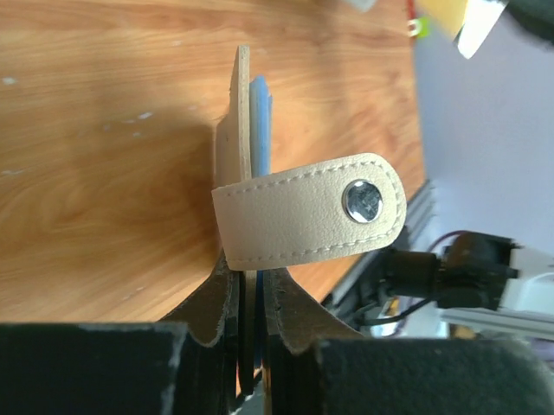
Could you check if point (243, 318) is closer to the camera than 3 cm? Return a boolean.
false

What's the camera depth reading for point (93, 107)?
It's 18.6 cm away.

Tell me how much more distant point (41, 159) is than point (274, 256).
That's about 7.9 cm.

Which is nearest the camera out of point (144, 17) and point (337, 215)?
Point (337, 215) sits closer.

i need the depth for point (132, 108)
The camera is 20.6 cm from point (132, 108).

